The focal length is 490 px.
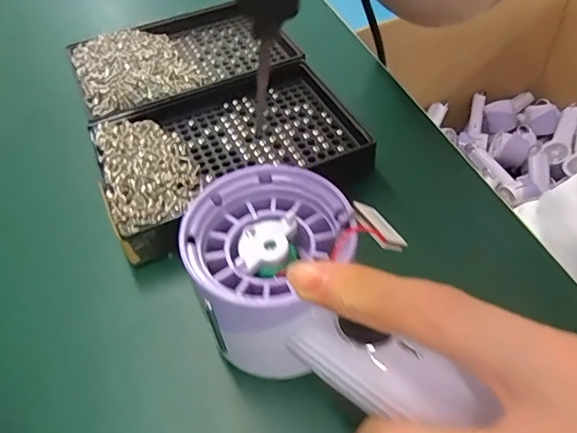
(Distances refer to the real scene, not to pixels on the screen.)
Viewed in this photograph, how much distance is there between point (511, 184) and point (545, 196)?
0.661 meters

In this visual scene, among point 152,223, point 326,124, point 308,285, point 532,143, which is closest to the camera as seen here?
point 308,285

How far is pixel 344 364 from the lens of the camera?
0.161 m

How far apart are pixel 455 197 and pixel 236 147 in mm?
122

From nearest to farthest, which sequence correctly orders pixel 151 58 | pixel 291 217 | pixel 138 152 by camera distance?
pixel 291 217 → pixel 138 152 → pixel 151 58

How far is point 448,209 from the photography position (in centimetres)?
26.1

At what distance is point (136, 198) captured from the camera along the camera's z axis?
23.0cm

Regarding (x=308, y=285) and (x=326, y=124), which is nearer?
(x=308, y=285)

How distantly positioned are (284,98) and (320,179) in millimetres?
124

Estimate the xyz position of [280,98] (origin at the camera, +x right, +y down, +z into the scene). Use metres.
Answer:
(-0.005, -0.071, 0.295)

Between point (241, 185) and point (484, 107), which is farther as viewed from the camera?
point (484, 107)

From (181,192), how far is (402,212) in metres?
0.120

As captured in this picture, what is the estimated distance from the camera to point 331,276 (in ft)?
0.488

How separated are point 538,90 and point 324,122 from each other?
106.7 cm

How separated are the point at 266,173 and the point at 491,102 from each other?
3.656 feet

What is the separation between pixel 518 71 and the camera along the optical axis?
1.140 m

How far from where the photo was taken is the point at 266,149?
267 mm

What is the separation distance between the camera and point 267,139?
27.2cm

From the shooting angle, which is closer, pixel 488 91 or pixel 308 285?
pixel 308 285

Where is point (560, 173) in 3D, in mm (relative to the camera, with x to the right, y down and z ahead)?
(561, -89, 1019)

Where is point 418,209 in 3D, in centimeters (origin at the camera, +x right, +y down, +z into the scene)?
(7.1, -0.4, 27.0)

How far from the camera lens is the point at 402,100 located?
13.21 inches

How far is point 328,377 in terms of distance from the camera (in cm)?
16.4
